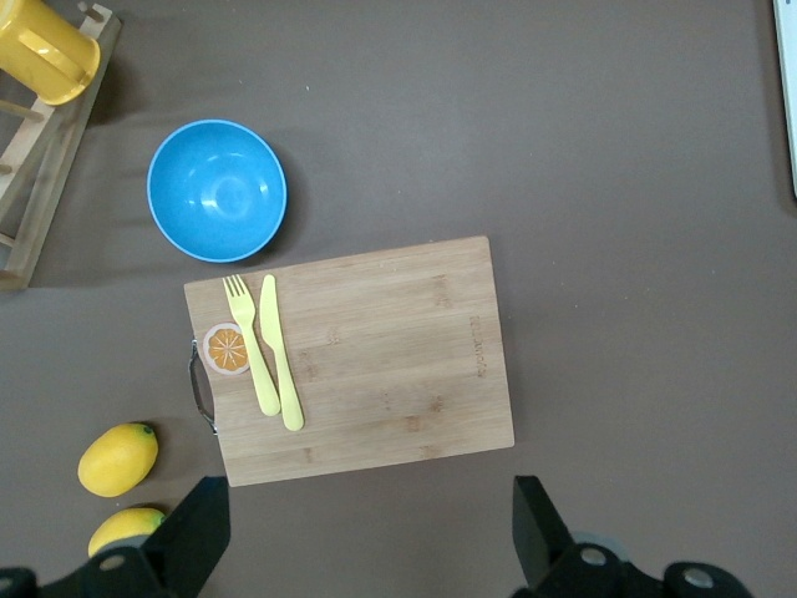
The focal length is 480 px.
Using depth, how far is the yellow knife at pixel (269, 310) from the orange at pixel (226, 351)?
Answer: 0.066 metres.
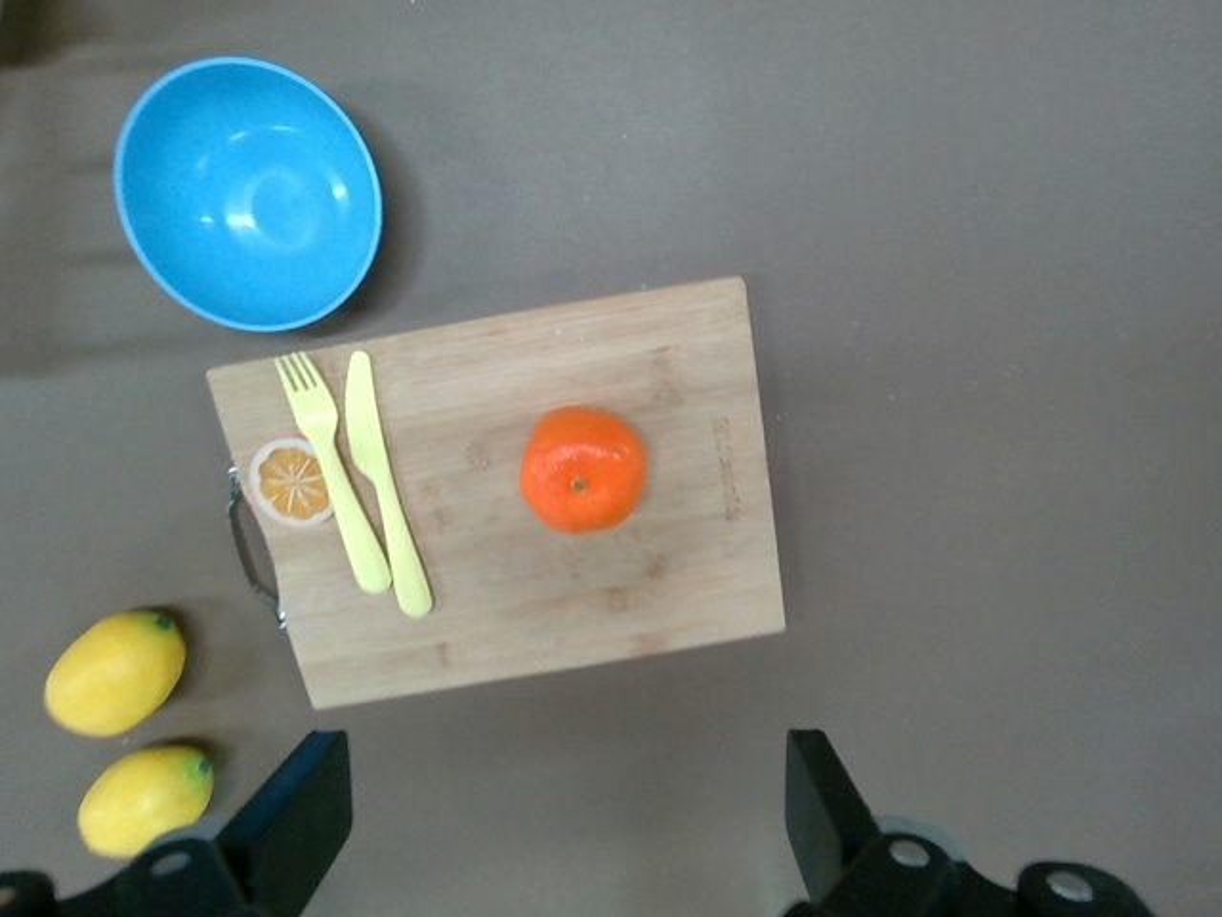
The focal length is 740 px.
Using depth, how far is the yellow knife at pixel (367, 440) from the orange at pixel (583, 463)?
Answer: 0.143 metres.
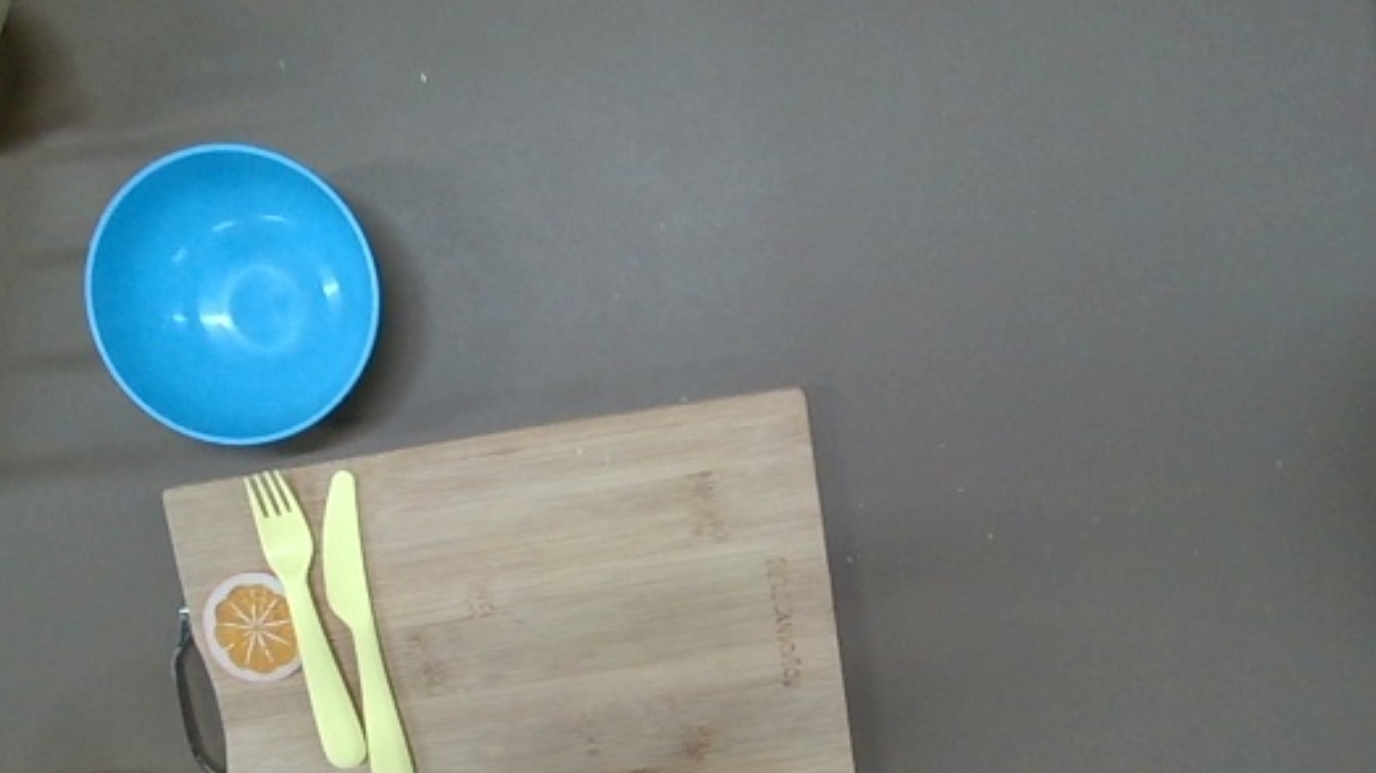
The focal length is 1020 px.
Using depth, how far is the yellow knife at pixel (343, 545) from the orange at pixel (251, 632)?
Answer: 0.066 metres.
